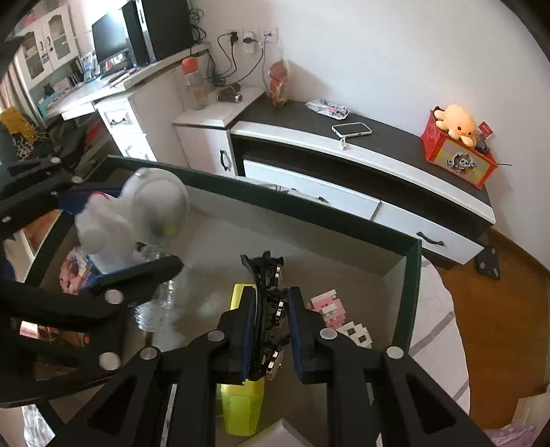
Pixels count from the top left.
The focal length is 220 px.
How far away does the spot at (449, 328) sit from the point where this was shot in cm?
12.3 centimeters.

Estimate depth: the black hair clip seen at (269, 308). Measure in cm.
11.0 centimeters.

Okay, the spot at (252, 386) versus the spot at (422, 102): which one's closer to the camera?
The spot at (252, 386).

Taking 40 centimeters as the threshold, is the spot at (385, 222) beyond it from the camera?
Yes.

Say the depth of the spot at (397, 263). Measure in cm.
12.7 centimeters.

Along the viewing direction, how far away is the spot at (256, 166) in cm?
90.1 centimeters.

